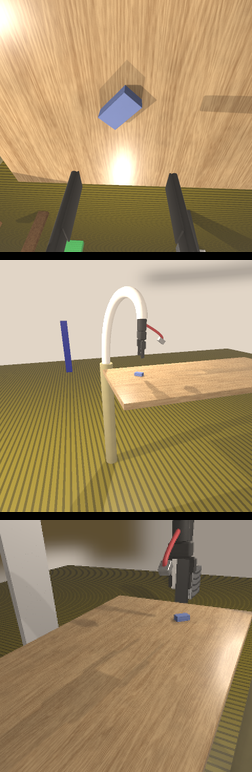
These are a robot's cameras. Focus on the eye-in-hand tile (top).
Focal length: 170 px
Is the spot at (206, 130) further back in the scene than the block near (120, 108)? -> Yes.
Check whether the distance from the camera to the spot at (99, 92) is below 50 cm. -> Yes.
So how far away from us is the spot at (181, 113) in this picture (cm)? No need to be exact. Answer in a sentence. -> The spot at (181, 113) lies at roughly 22 cm from the camera.
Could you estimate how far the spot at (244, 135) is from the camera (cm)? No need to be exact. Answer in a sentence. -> The spot at (244, 135) appears at a camera distance of 24 cm.
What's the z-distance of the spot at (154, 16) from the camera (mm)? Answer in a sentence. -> The range from the camera to the spot at (154, 16) is 155 mm.
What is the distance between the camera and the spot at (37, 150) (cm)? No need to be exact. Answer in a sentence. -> The camera is separated from the spot at (37, 150) by 28 cm.
